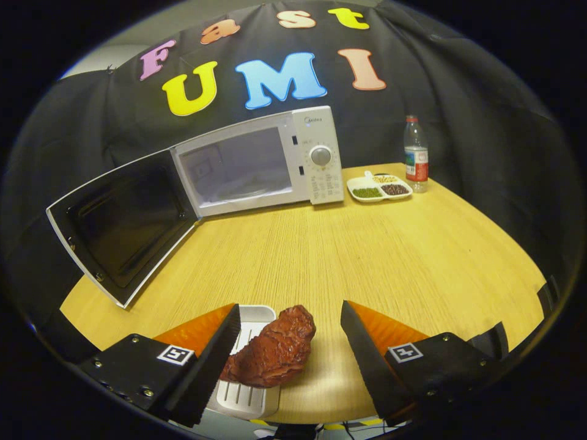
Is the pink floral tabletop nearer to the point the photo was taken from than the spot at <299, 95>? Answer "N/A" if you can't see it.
N/A
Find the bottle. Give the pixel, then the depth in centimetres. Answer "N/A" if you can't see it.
<416, 153>, 37.1 centimetres
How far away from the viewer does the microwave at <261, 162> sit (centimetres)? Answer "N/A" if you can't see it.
42.1 centimetres
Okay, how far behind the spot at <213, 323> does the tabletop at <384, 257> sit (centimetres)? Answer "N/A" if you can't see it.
17.2 centimetres
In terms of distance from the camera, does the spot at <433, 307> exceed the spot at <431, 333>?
yep
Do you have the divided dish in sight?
yep
